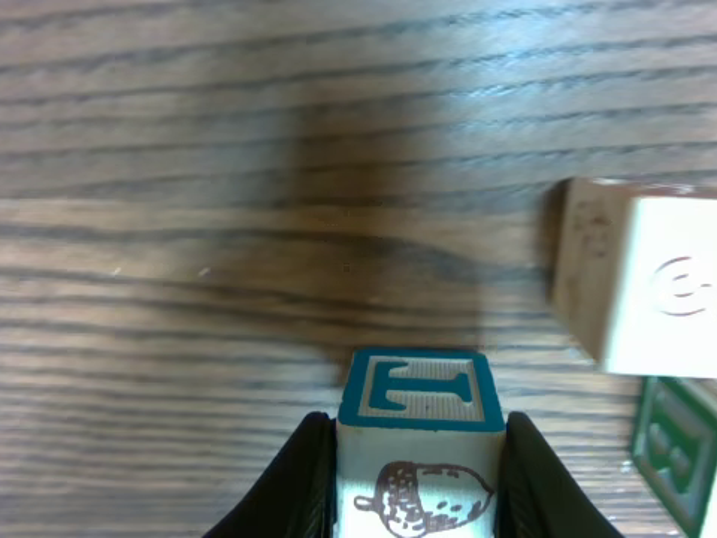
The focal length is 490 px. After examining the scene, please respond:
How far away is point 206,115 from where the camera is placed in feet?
0.331

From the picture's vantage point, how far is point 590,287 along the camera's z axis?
0.278ft

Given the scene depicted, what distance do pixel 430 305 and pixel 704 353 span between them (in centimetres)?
5.4

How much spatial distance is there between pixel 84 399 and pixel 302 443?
0.070 meters

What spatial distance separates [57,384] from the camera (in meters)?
0.120

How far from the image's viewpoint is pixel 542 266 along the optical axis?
4.15 inches

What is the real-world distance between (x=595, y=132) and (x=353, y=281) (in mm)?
61

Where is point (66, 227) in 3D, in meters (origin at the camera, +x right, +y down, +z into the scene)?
(-0.062, -0.009, 0.109)

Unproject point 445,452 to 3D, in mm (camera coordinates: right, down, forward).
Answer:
(15, 32, 83)

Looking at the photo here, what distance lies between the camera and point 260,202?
10.5 cm

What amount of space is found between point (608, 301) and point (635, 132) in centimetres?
4.2

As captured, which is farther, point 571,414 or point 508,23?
point 571,414

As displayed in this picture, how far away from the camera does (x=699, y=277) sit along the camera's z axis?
0.073 meters

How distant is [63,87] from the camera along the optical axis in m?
0.101

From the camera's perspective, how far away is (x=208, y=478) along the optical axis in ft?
0.411

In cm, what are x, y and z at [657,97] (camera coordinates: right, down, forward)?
(6.2, -3.5, 9.4)

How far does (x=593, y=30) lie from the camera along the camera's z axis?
9.2 centimetres

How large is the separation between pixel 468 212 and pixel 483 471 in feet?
0.169

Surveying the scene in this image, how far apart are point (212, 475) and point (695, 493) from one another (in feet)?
0.358
